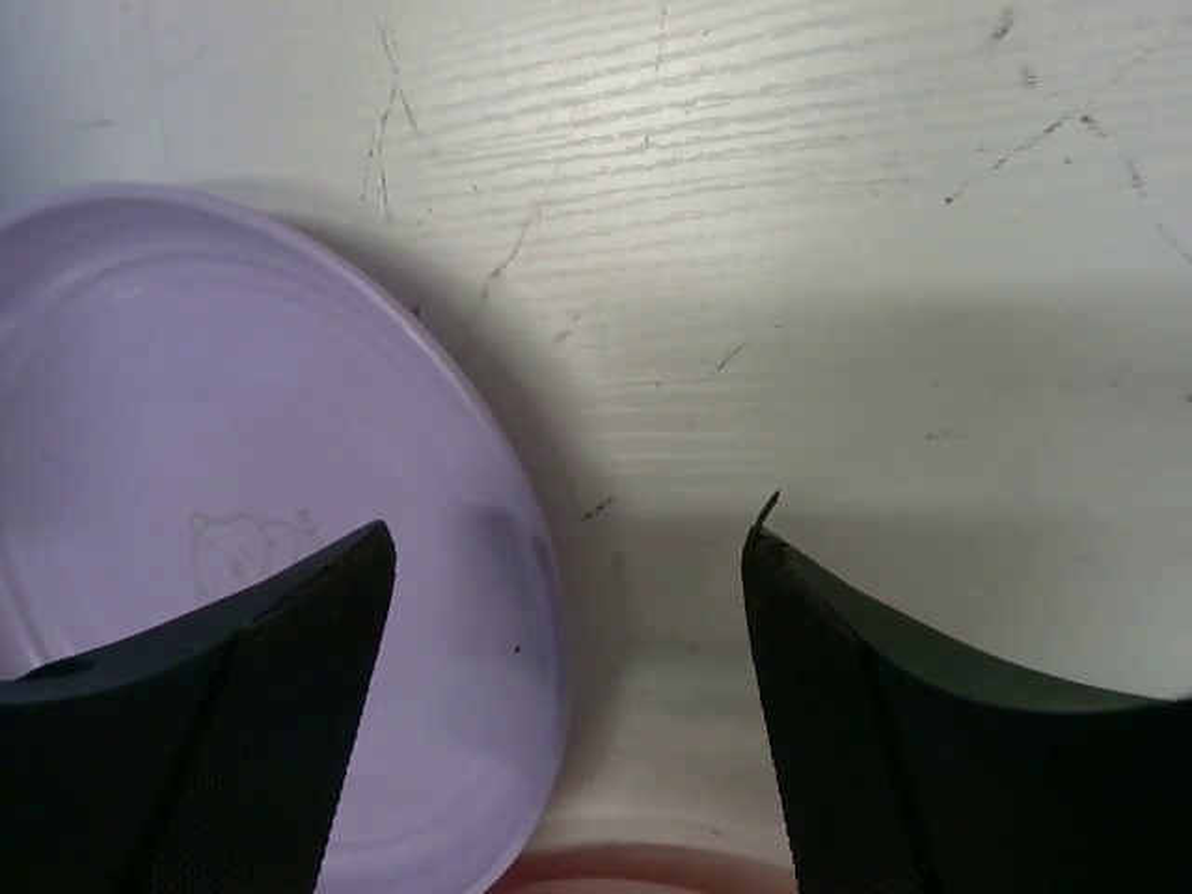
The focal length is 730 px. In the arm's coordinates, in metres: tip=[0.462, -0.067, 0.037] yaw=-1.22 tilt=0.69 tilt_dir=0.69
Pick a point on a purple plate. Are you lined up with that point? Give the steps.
Purple plate: at (220, 401)
Going straight down, the gripper lands at: (596, 506)
Error right in the picture ≈ -0.103 m
Error up in the picture ≈ 0.019 m
Picture right, in the arm's axes = (cos(yaw), sin(yaw)) = (cos(-1.22), sin(-1.22)) = (0.344, -0.939)
Picture up, in the arm's axes = (-sin(yaw), cos(yaw)) = (0.939, 0.344)
Move = error right · picture right + error up · picture up = -0.103 · (0.344, -0.939) + 0.019 · (0.939, 0.344) = (-0.018, 0.103) m
New position = tip + move = (0.462, -0.067) + (-0.018, 0.103) = (0.444, 0.036) m
Distance to move = √((-0.018)² + 0.103²) = 0.105 m
Lined up (within 0.02 m)? 0.105 ≥ 0.02, so no
